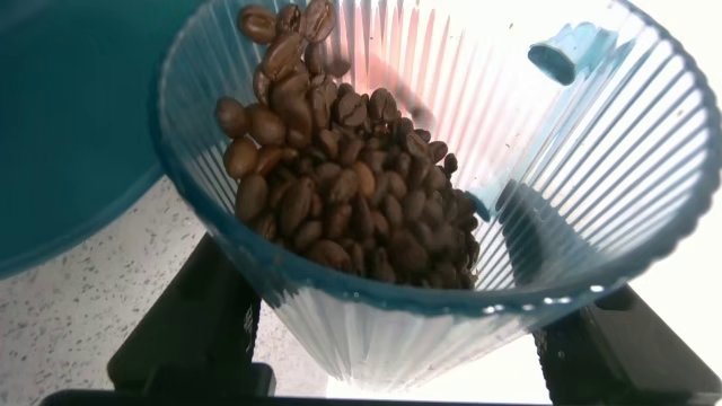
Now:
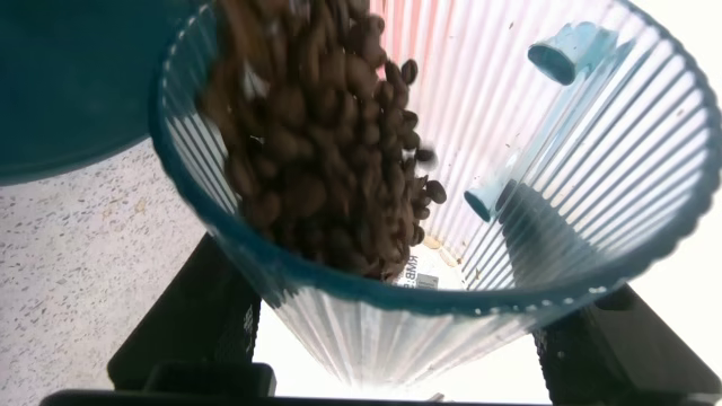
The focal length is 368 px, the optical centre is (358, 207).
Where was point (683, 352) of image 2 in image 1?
on the gripper
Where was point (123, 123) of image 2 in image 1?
[69, 222]
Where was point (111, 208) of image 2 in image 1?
hidden
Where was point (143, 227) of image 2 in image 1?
hidden
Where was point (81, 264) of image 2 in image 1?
hidden
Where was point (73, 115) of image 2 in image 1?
[17, 224]
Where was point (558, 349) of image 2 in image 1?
on the gripper
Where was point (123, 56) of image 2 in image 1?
[79, 162]
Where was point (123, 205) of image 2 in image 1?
hidden
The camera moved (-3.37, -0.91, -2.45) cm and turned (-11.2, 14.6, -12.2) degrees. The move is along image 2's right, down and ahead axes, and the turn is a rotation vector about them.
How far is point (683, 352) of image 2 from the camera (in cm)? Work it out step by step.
Same point in image 1: it moves with the camera, so can't triangulate
Depth ≈ 7.1 cm
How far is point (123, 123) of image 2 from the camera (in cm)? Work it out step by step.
Same point in image 1: (69, 222)
Lens distortion: small
With the camera's turn undone = (69, 222) rotated by (11.2, -14.6, 12.2) degrees = (-126, 48)
Parallax in x = -126 − 123 = -249 px
Pixels from centre = -126 − 358 = -484 px
Depth = (focal length × move right − pixels from centre × move ahead) / parallax = (368 × (-3.37) − (-484) × (-2.45)) / (-249) = (-1240.16 − 1185.8) / (-249) = -2425.96 / (-249) = 9.7 cm
